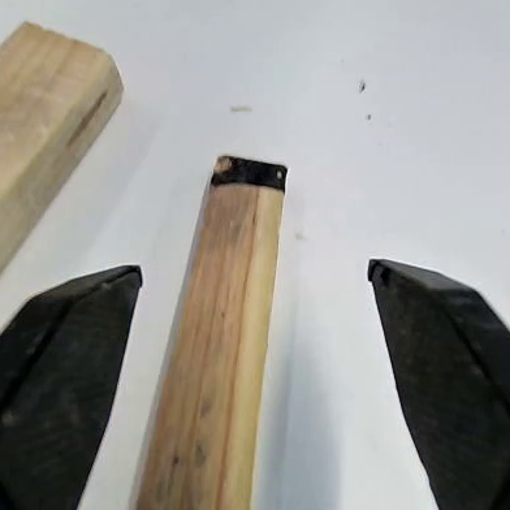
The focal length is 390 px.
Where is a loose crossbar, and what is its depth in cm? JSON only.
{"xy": [216, 380], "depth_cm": 10.4}
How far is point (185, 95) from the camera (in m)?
0.17
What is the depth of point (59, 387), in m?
0.07
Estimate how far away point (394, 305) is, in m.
0.09
